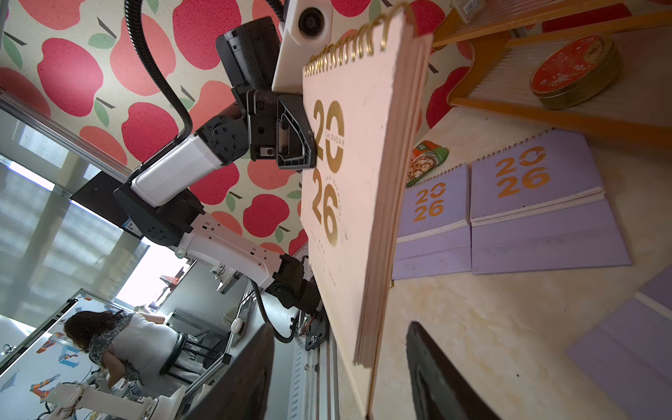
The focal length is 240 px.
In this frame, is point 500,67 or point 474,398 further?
point 500,67

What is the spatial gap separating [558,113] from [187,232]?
25.12 inches

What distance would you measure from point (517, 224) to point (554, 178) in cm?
7.9

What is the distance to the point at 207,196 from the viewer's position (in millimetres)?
810

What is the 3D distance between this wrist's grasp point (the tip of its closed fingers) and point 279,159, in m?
0.154

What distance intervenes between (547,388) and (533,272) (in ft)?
0.372

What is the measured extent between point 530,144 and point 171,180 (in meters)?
0.579

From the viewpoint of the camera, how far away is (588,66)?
0.344m

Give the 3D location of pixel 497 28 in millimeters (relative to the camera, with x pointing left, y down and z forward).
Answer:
(-251, -256, 369)

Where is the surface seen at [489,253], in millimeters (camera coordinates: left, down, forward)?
(-220, 67, 339)

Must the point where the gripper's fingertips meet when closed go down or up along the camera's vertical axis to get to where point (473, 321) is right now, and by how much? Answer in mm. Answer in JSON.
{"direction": "down", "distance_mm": 93}

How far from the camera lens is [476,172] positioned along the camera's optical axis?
44.7 cm

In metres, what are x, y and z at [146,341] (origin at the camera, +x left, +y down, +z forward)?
(1.852, 1.253, 2.284)

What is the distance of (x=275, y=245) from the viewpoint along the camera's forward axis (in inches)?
36.24

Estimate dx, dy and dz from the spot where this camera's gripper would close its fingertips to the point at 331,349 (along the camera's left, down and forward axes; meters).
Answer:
(0.012, 0.224, 0.378)

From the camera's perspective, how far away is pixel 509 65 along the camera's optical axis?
543 mm

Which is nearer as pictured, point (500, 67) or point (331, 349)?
point (331, 349)

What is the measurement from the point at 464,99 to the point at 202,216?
0.650m

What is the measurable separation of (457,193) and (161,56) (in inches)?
30.68

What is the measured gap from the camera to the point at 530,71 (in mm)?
480

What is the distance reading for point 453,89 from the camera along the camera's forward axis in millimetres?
621

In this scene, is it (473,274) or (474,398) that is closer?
(474,398)

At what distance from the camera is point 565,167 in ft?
1.073

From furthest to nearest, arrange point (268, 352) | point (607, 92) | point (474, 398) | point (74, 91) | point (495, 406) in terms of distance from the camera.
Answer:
point (74, 91), point (607, 92), point (495, 406), point (268, 352), point (474, 398)

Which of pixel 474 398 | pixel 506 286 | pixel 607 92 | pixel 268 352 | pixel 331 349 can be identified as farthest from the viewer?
pixel 331 349

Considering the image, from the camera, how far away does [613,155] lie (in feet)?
0.961

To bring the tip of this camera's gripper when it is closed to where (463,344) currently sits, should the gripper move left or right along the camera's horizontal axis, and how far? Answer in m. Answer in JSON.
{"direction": "right", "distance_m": 0.160}
